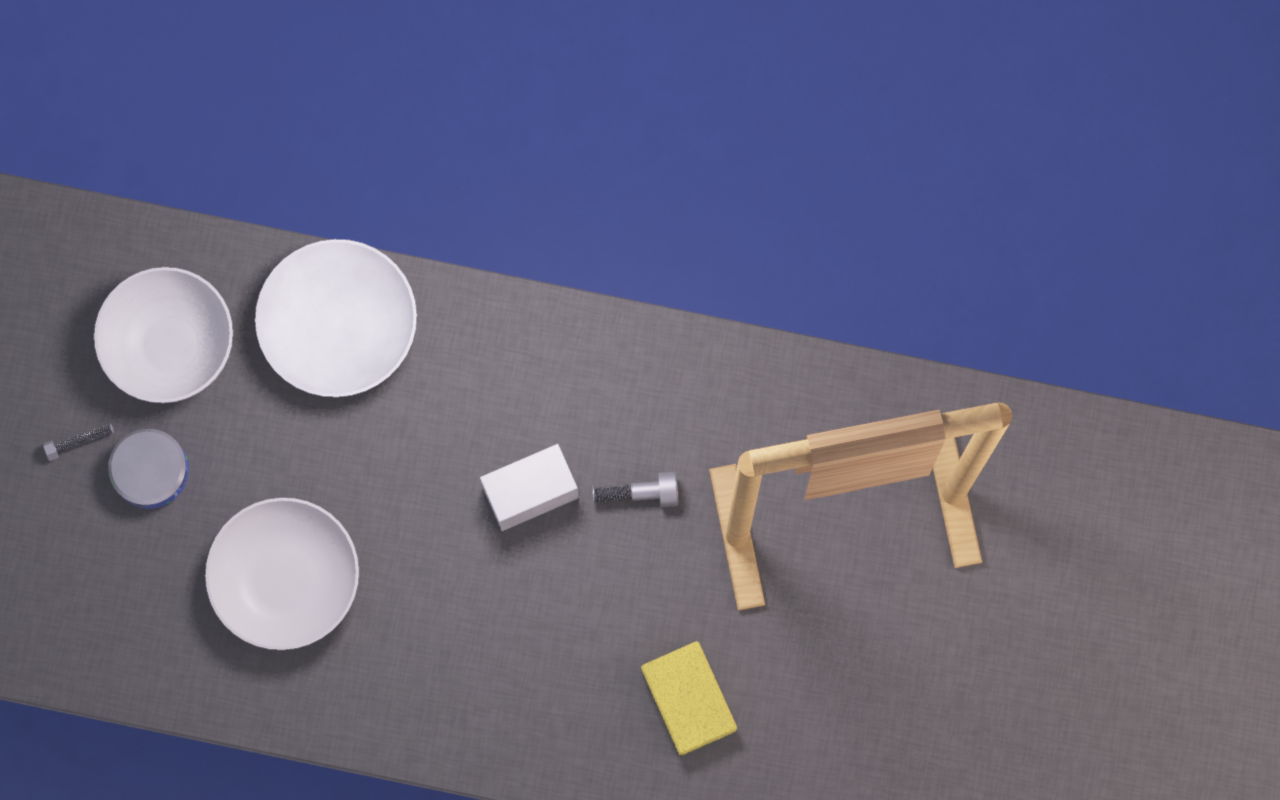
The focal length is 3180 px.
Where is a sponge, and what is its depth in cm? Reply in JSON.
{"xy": [689, 698], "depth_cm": 345.5}
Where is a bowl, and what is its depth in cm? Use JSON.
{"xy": [163, 335], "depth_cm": 355.6}
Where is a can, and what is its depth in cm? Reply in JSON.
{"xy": [148, 468], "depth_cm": 349.6}
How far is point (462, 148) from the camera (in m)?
4.322
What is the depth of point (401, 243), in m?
4.296
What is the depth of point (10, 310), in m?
3.566
